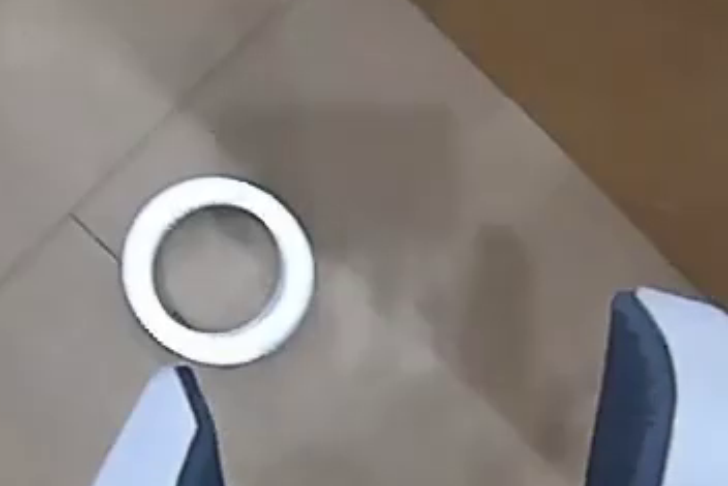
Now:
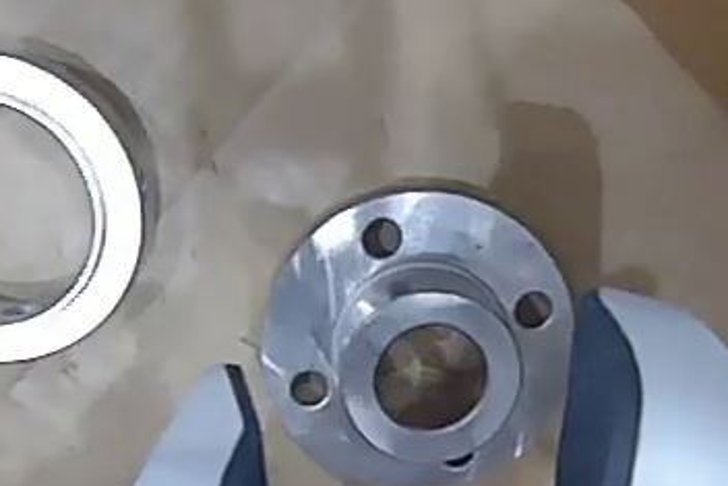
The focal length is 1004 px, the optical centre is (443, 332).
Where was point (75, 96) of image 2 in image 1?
[281, 208]
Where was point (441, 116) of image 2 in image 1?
[483, 246]
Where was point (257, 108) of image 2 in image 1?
[374, 232]
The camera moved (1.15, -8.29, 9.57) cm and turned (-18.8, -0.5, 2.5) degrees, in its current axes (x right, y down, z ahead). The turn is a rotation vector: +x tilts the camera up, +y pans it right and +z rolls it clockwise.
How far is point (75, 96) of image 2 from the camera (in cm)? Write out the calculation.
Match in image 1: (281, 208)
Lens distortion: small
Without the rotation = (281, 208) rotated by (18.8, 0.5, -2.5) degrees = (261, -145)
Shift in y = -145 - 96 = -241 px
Pixels from centre = -145 - 332 = -477 px
Depth = (focal length * move down - pixels from centre * move ahead) / shift = (1004 * (-8.29) - (-477) * 9.57) / (-241) = (-8323.16 - (-4564.89)) / (-241) = -3758.27 / (-241) = 15.6 cm
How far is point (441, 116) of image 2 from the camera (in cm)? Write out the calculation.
Match in image 1: (483, 246)
Lens distortion: small
Without the rotation = (483, 246) rotated by (18.8, 0.5, -2.5) degrees = (484, -111)
Shift in y = -111 - 116 = -227 px
Pixels from centre = -111 - 332 = -443 px
Depth = (focal length * move down - pixels from centre * move ahead) / shift = (1004 * (-8.29) - (-443) * 9.57) / (-227) = (-8323.16 - (-4239.51)) / (-227) = -4083.65 / (-227) = 18.0 cm
